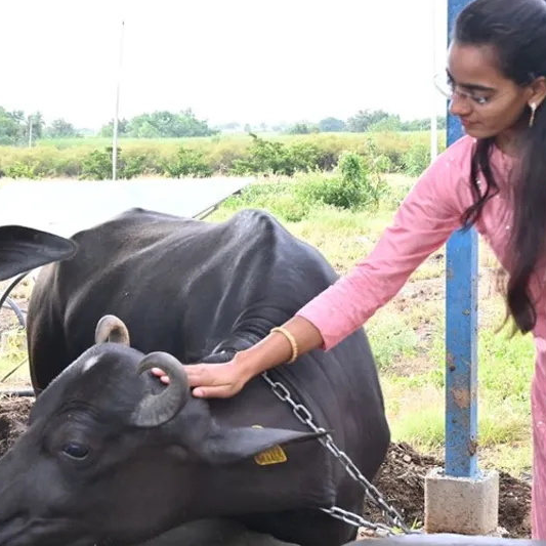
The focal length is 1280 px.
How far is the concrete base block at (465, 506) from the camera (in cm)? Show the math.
Opposite edges: (423, 503), (498, 503)
Actual size ~ 29.5 cm
Apparent size = 498 - 423 = 75 px
Depth = focal length * actual size / apparent size = 1280 * 29.5 / 75 = 503.5 cm
